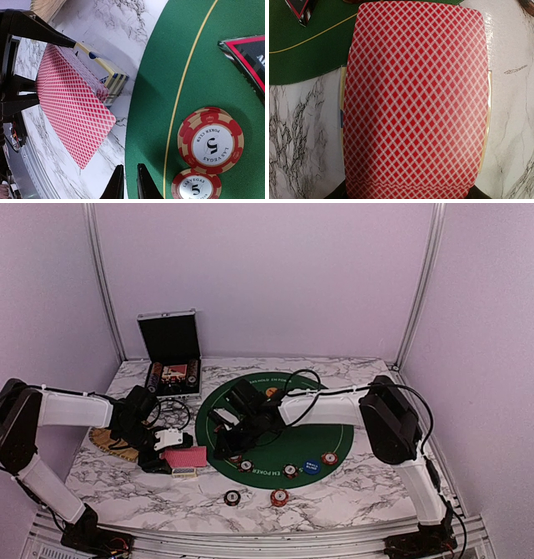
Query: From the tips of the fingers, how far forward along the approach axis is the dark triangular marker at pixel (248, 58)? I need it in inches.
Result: 0.2 inches
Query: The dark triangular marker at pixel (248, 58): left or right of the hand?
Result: right
